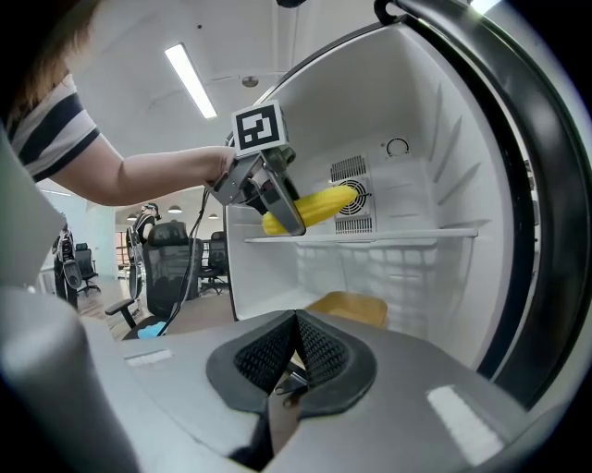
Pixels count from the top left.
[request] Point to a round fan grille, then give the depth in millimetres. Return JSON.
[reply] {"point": [361, 200], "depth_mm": 286}
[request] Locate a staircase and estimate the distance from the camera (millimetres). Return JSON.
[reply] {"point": null, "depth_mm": null}
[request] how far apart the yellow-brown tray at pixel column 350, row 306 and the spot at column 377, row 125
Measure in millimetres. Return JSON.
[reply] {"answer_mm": 381}
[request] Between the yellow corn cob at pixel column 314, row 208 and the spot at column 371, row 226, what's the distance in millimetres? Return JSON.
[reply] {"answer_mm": 164}
